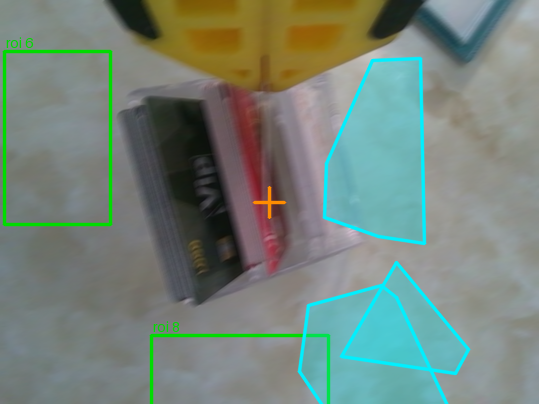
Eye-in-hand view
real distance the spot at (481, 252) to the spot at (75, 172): 291 millimeters
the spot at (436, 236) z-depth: 244 millimeters
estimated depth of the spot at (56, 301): 204 millimeters
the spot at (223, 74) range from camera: 79 millimeters
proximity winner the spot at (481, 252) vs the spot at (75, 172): The spot at (75, 172)
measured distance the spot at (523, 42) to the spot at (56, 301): 372 millimeters
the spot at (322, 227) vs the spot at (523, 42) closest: The spot at (322, 227)
